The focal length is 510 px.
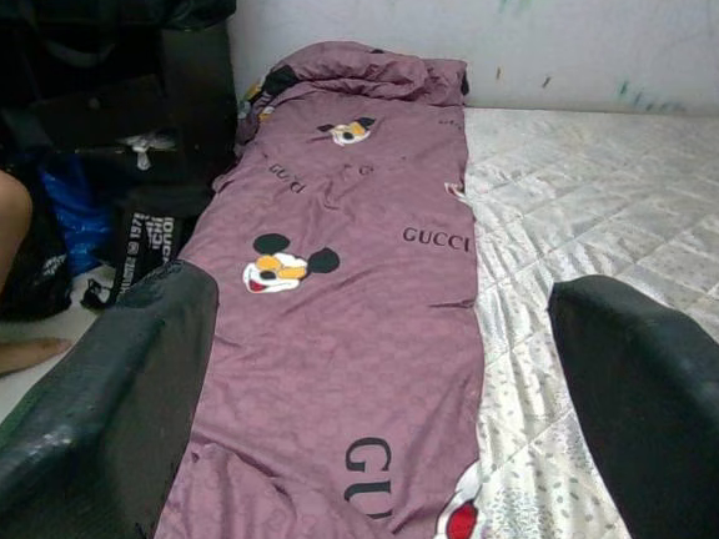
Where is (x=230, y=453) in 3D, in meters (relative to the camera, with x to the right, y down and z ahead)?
(-0.109, 0.156, 0.426)

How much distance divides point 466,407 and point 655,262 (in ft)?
1.402

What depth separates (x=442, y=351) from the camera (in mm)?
592

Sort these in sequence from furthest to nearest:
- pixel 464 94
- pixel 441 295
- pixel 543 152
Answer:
pixel 464 94, pixel 543 152, pixel 441 295

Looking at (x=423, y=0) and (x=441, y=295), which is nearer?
(x=441, y=295)

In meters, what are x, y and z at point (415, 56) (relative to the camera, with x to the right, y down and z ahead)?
(0.132, -0.507, 1.212)

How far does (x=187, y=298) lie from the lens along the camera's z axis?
80 mm

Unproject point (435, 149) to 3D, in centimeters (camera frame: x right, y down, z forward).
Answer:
(14.8, -23.7, 100.5)

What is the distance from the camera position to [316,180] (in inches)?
35.98

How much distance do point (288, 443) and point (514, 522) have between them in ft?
0.705

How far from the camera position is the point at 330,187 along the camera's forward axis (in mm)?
891

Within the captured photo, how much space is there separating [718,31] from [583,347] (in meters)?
1.447

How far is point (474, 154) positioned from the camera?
106.5cm

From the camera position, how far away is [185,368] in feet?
0.264

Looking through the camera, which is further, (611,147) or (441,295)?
(611,147)

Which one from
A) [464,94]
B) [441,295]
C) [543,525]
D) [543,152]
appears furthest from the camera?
[464,94]

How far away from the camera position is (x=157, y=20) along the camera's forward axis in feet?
2.882

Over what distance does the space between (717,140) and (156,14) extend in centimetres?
118.1

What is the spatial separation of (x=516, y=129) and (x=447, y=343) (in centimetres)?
75.2

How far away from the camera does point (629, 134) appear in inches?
45.74

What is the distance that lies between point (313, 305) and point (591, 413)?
0.577 m

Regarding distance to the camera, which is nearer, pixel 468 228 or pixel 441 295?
pixel 441 295

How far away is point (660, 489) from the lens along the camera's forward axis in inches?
2.79
